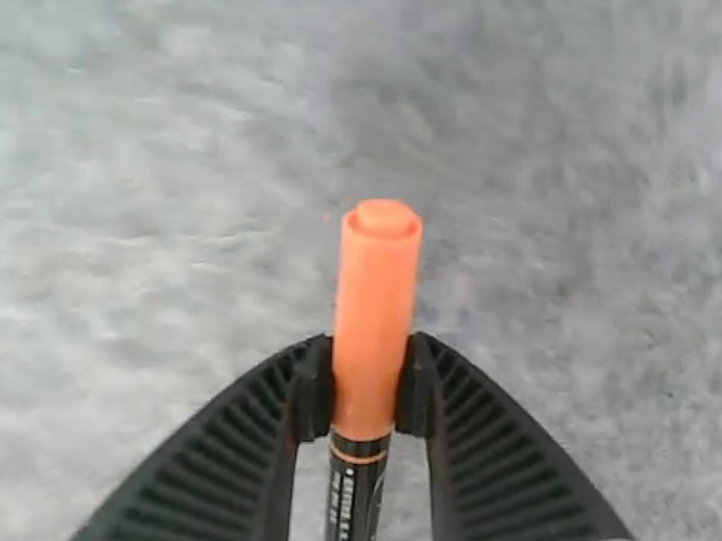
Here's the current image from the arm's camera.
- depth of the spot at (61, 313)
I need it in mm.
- Approximately 186mm
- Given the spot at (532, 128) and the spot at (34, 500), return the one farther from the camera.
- The spot at (34, 500)
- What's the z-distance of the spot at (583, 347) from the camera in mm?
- Approximately 166mm
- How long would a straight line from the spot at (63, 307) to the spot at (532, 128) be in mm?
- Approximately 132mm
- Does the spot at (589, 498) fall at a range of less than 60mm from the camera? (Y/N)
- N
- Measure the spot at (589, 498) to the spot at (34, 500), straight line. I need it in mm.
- Approximately 162mm
